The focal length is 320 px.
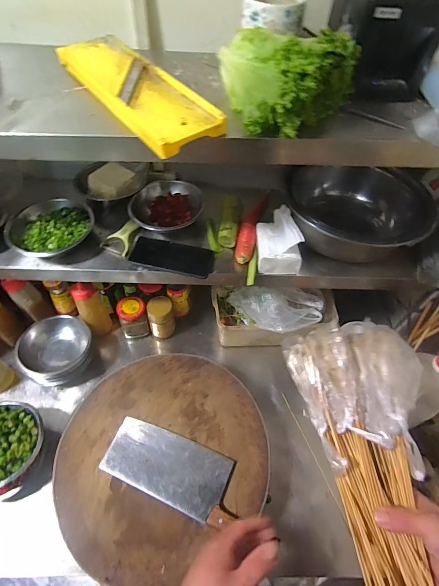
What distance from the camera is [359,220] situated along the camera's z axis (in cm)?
73.2

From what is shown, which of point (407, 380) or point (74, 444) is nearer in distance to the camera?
point (407, 380)

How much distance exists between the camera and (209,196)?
826mm

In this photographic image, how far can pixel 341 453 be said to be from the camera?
438 mm

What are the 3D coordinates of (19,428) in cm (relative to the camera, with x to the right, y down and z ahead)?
(-41.0, 27.6, 64.8)

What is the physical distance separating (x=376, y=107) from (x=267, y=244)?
0.914 ft

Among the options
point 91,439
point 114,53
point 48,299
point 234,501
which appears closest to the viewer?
point 114,53

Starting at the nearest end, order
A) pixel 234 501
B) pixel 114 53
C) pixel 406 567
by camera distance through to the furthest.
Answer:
1. pixel 406 567
2. pixel 114 53
3. pixel 234 501

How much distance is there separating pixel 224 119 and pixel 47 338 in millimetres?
670

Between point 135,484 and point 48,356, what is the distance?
39.2 cm

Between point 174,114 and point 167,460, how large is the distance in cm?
60.1

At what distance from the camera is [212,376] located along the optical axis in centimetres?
73.0

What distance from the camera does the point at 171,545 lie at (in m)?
0.550

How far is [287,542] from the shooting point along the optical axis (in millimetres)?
628

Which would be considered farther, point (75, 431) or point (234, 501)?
point (75, 431)

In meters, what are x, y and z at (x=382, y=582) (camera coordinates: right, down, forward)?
(0.185, 0.329, 0.360)

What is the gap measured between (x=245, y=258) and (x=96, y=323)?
1.441 feet

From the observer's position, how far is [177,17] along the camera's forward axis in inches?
23.45

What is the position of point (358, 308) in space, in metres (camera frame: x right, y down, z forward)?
(0.500, 0.057, 1.141)

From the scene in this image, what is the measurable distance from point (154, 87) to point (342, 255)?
20.24 inches

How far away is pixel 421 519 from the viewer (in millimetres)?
380

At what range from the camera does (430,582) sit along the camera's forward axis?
1.184ft

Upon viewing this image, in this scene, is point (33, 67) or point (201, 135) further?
point (33, 67)
